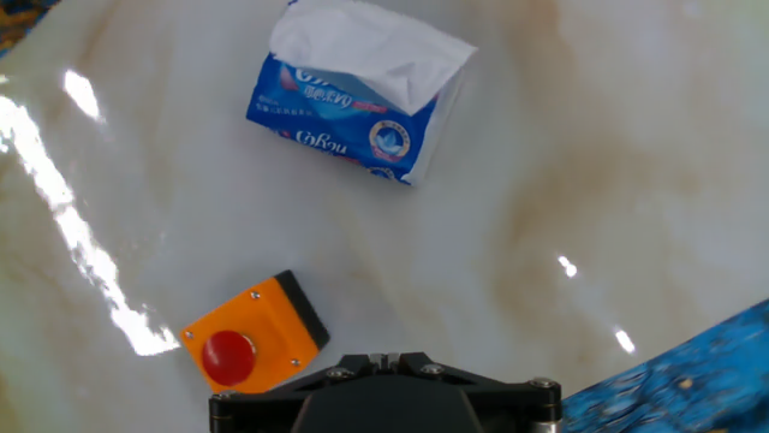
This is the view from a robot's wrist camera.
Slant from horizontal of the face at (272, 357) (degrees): 4
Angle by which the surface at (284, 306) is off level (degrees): 89
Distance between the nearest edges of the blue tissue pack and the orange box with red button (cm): 10.1
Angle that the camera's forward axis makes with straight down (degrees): 14
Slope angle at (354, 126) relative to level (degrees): 29
